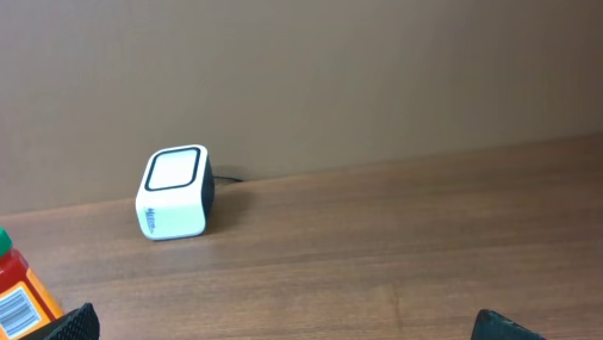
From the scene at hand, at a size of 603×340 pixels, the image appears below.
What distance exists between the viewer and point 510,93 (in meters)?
0.594

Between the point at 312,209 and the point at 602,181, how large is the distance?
1.186ft

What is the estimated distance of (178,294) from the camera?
1.310ft

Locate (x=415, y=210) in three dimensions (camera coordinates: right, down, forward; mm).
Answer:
(142, 51, 489)

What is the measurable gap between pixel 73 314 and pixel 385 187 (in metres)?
0.500

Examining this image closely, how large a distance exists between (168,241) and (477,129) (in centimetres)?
49.0

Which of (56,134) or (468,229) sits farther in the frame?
(56,134)

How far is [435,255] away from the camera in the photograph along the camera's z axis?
40.2 cm

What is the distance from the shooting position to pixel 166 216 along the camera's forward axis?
0.492 m

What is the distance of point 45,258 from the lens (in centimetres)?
50.6

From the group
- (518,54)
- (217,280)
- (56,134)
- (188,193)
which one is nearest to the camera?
(217,280)

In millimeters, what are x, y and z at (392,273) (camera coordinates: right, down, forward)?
(90, 103, 385)

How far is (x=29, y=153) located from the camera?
24.42 inches

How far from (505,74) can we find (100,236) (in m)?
0.635

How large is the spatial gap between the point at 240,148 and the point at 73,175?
0.961 feet

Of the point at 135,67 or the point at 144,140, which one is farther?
the point at 144,140

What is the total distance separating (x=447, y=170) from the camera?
577 mm

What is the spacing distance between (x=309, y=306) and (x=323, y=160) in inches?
12.26

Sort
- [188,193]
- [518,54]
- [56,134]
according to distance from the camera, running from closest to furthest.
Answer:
[188,193] → [518,54] → [56,134]

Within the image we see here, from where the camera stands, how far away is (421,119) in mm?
609

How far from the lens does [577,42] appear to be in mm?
563

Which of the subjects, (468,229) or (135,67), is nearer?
(468,229)

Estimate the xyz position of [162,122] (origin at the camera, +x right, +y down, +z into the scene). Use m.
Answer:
(-0.219, -0.075, 0.602)
